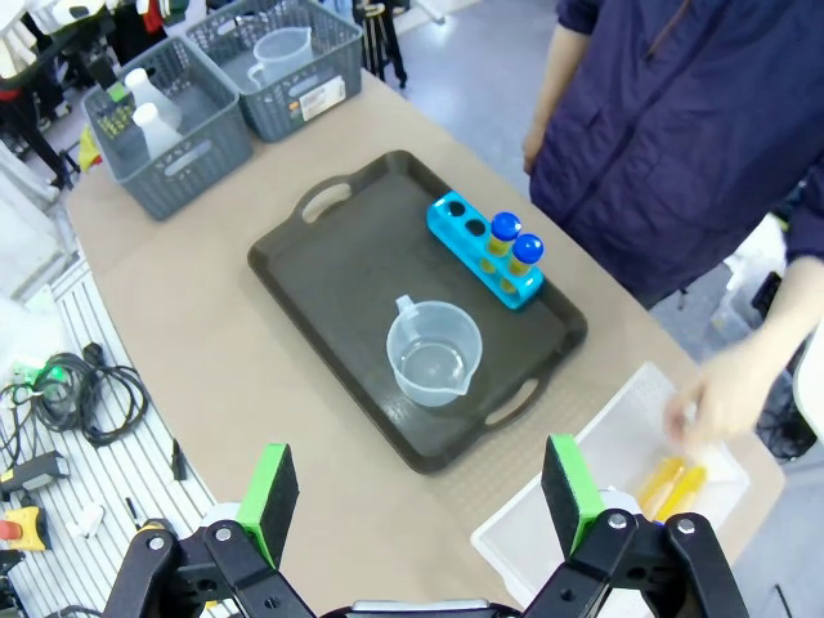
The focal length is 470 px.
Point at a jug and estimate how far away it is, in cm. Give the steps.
Position in the image: (433, 340)
Opposite edges: (420, 403), (444, 303)
Apparent span = √((444 − 420)² + (403 − 303)²) = 103 px
Physical span ≈ 11.2 cm
Distance from the camera = focal length × physical span ÷ apparent span = 470 × 11.2 ÷ 103 = 51.1 cm
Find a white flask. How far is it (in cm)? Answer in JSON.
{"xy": [138, 84], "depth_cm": 61.7}
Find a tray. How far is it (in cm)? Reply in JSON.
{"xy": [336, 271], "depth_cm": 62.5}
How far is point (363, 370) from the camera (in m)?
0.573
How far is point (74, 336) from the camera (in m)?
0.747
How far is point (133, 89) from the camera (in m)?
0.622
